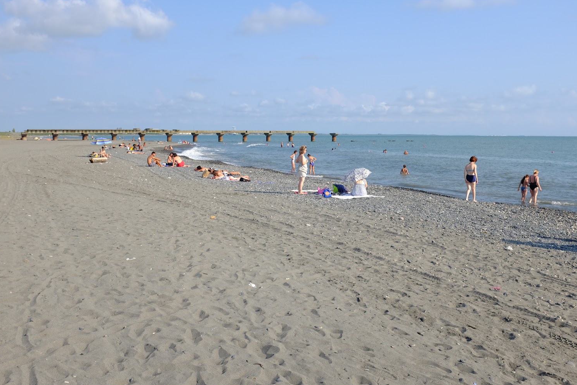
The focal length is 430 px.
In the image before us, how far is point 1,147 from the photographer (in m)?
37.2

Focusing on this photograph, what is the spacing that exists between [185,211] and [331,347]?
687cm

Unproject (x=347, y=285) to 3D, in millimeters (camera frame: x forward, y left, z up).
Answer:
(5609, -754, -1197)

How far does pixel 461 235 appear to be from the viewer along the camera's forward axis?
8933 mm

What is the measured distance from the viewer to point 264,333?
4.18 meters

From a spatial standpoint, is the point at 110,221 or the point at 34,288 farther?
the point at 110,221

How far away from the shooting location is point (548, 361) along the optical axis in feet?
12.9

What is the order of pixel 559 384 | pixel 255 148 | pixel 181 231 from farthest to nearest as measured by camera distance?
pixel 255 148
pixel 181 231
pixel 559 384

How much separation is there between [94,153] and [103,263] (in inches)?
823

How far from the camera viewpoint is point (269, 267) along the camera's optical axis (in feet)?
20.3

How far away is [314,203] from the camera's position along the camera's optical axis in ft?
41.5

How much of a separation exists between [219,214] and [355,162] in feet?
105

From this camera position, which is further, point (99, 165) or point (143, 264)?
point (99, 165)

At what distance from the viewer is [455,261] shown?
6.90 metres

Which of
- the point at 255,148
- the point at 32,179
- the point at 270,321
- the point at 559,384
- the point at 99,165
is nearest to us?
the point at 559,384

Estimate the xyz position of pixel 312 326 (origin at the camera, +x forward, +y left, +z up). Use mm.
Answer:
(4384, -241, -1346)

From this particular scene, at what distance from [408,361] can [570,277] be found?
4028 millimetres

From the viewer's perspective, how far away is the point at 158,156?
3795cm

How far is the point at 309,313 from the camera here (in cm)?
470

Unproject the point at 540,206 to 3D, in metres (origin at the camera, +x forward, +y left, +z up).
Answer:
(15.25, -8.78, -0.49)

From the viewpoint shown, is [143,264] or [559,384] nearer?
[559,384]

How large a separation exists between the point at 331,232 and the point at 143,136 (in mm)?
75494

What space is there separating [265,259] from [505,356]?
3495mm
